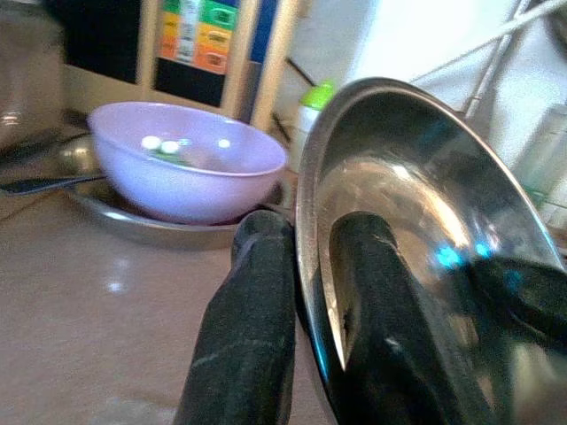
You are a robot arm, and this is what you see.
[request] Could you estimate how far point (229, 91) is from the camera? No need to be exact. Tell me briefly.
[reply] 14 inches or so.
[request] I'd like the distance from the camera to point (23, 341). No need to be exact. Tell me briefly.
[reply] Around 6 inches.
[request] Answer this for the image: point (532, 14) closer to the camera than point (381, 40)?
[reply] yes
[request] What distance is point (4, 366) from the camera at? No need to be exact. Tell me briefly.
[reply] Point (4, 366) sits about 6 inches away.
